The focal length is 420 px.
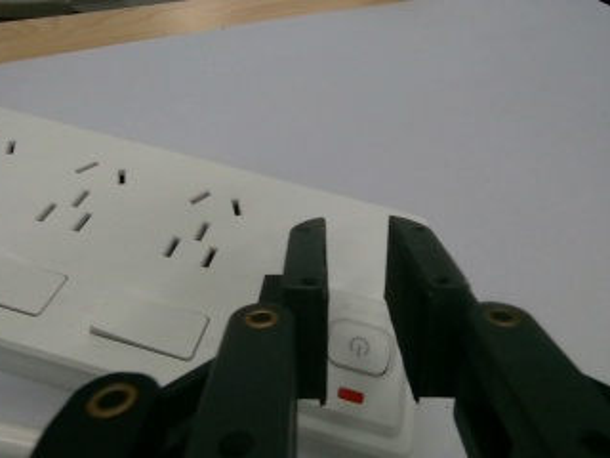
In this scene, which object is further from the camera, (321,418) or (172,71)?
(172,71)

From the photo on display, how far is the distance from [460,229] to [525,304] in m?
0.042

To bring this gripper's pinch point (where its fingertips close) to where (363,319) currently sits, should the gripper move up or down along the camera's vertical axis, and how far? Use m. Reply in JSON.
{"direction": "down", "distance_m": 0.018}

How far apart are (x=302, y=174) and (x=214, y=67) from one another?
4.04 inches

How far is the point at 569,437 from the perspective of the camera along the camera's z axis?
0.150 feet

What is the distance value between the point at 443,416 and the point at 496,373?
8.5cm

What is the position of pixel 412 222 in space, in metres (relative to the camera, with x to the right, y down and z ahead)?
(0.026, -0.002, 0.098)

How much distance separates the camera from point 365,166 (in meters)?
0.207

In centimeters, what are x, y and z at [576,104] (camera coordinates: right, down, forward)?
(18.4, -8.5, 27.4)

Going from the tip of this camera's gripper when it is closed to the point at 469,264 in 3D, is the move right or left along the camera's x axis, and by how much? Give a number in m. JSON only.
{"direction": "right", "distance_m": 0.058}

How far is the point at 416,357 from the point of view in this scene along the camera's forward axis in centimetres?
8.0

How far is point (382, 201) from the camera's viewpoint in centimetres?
19.3

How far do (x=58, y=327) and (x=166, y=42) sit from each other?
209mm

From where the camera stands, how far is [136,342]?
0.366 ft

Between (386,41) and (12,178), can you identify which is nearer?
(12,178)

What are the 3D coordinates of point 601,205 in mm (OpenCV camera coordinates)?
(154, -12, 209)

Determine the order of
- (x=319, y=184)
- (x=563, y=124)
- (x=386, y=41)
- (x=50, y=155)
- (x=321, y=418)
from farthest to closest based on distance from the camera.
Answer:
(x=386, y=41), (x=563, y=124), (x=319, y=184), (x=50, y=155), (x=321, y=418)

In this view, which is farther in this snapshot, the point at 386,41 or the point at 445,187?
the point at 386,41

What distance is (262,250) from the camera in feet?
0.449

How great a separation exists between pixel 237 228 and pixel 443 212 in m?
0.102

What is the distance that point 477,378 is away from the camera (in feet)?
0.216

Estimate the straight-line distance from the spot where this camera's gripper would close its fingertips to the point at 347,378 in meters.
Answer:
0.033

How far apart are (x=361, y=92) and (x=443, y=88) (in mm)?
58

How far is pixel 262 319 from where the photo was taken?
7.3 centimetres

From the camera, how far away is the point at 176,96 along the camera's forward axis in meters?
0.227

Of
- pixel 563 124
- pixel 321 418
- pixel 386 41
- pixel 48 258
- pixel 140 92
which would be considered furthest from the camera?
pixel 386 41

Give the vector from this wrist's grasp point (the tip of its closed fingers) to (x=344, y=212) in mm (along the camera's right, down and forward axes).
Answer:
(2, -14, 39)
